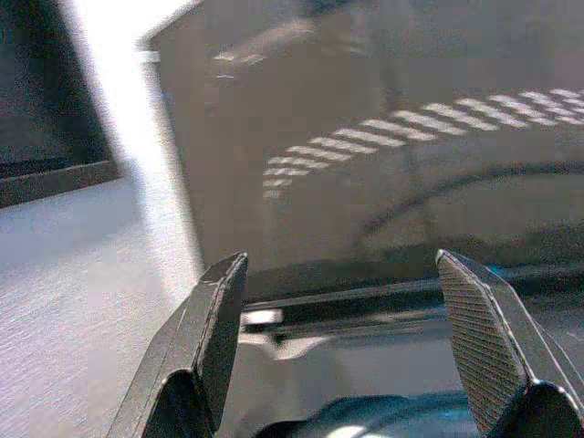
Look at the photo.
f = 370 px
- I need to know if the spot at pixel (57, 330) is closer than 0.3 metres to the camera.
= No
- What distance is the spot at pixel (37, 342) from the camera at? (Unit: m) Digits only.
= 0.370
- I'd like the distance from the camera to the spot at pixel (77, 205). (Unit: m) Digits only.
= 0.443
